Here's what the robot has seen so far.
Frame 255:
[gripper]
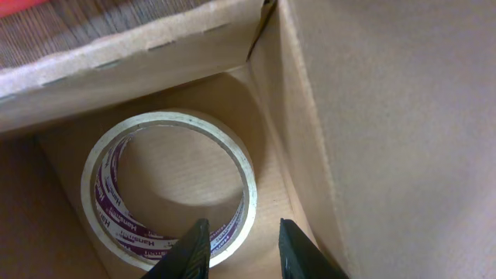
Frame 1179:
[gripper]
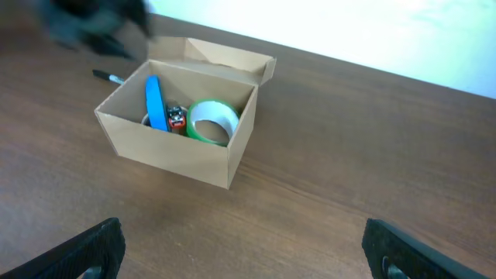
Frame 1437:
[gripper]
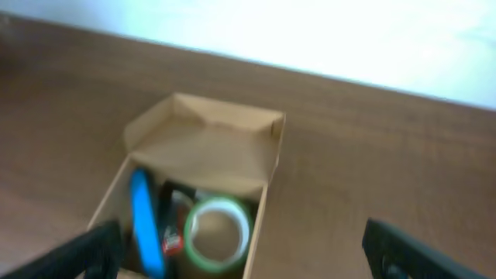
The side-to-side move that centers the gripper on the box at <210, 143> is 0.055 meters left.
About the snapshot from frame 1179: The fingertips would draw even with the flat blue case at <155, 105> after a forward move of 0.294 meters.
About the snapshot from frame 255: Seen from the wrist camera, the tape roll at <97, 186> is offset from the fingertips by 0.079 meters left.
